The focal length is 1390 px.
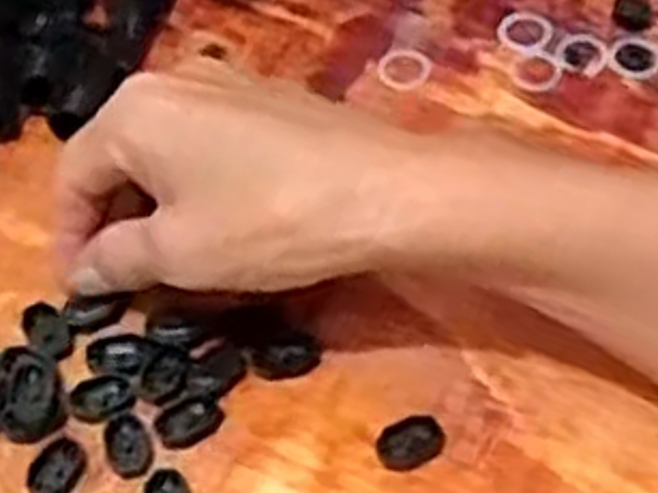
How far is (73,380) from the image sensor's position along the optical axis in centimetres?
46.4

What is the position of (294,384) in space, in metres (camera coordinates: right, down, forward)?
(-0.012, 0.046, 0.465)

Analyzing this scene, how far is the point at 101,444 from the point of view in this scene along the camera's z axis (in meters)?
0.451

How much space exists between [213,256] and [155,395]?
0.065 metres

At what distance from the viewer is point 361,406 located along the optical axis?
457 millimetres

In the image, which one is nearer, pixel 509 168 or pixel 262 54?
pixel 509 168

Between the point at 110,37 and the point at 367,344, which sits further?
the point at 110,37

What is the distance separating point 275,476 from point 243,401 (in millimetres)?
32

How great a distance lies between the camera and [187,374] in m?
0.464

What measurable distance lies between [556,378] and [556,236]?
0.234 feet

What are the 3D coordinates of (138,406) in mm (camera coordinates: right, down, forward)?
(-64, 53, 458)

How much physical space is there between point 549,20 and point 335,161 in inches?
7.02

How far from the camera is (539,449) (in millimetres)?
448

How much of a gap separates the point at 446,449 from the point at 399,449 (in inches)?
0.61

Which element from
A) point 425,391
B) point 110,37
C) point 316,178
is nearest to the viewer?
point 316,178

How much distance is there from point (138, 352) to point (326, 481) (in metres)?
0.080

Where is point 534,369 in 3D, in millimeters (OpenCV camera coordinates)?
(68, 41, 462)

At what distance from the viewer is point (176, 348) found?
0.471 metres

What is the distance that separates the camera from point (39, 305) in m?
0.478

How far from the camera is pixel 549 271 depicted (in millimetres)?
411

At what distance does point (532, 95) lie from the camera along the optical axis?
0.536m

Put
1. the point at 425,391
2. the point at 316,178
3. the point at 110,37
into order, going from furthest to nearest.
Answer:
the point at 110,37, the point at 425,391, the point at 316,178

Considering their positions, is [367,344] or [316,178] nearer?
[316,178]
